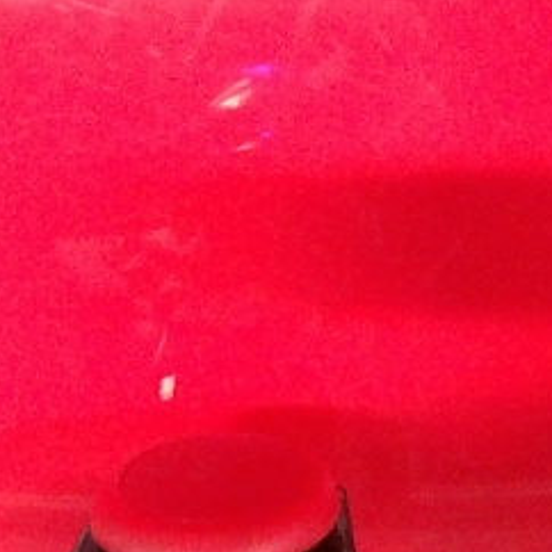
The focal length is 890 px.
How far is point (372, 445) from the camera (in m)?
0.185
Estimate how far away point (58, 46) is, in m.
0.166
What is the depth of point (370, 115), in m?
0.169
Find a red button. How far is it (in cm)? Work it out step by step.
Location: (220, 507)
Edges: (92, 515), (336, 515)
Size in the image = 336 - 92 = 244 px
Real size ~ 3.7 cm
Depth = focal length * real size / size in the image = 890 * 3.7 / 244 = 13.5 cm
